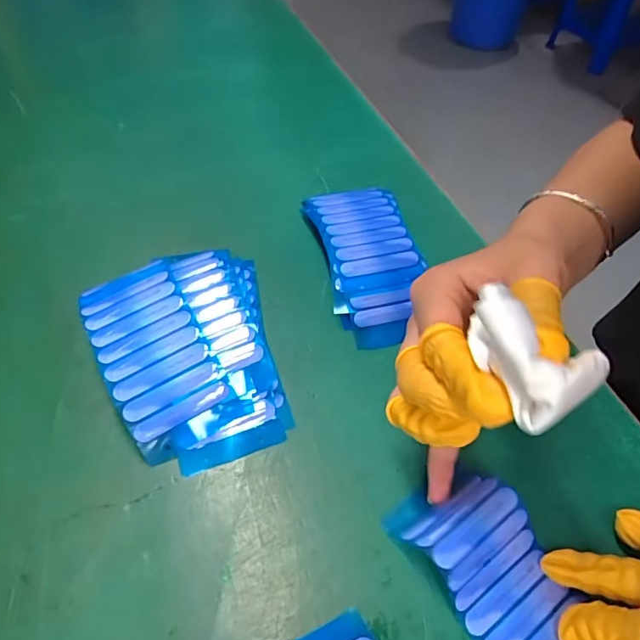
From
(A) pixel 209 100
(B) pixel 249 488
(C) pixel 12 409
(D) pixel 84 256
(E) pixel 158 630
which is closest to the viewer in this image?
(E) pixel 158 630

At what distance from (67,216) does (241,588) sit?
0.299 m

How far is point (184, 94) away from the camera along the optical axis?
508 mm

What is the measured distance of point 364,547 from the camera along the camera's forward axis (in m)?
0.247

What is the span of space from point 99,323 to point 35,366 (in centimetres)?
5.6

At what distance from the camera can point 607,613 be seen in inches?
7.91

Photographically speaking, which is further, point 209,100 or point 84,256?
point 209,100

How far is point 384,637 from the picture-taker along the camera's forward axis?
0.223 meters

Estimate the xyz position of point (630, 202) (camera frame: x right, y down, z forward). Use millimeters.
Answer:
(211, -80, 340)

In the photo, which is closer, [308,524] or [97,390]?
[308,524]

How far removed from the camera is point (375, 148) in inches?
17.95

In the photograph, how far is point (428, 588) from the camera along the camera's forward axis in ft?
0.775

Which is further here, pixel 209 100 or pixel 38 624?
pixel 209 100

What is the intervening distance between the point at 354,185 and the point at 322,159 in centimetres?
4.4

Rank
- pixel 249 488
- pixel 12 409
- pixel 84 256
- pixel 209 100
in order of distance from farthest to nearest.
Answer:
pixel 209 100
pixel 84 256
pixel 12 409
pixel 249 488

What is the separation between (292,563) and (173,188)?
0.311 meters

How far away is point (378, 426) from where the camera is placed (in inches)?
11.30

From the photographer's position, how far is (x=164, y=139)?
0.461 meters

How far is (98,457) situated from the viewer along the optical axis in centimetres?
27.4

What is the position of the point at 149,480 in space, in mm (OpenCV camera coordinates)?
(-86, 81, 267)

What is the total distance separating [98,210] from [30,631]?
284mm

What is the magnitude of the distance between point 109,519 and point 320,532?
0.336 feet

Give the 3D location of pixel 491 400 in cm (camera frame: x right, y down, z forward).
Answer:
(6.1, 2.9, 18.2)
